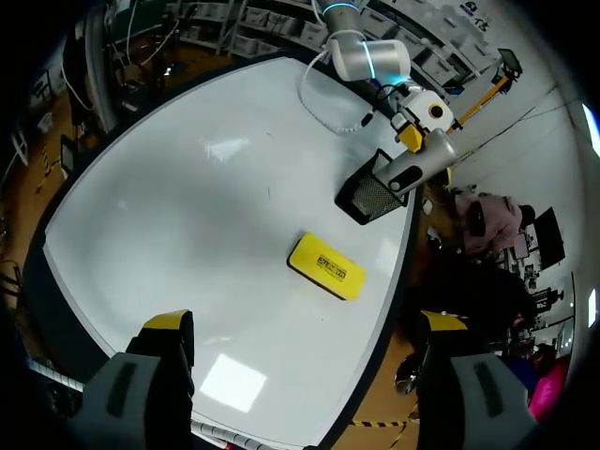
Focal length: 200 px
Please check if the eraser's width goes beyond 4 in. Answer yes or no.
no
camera to the eraser distance pls
Report lengths in inches. Number only.
10.4
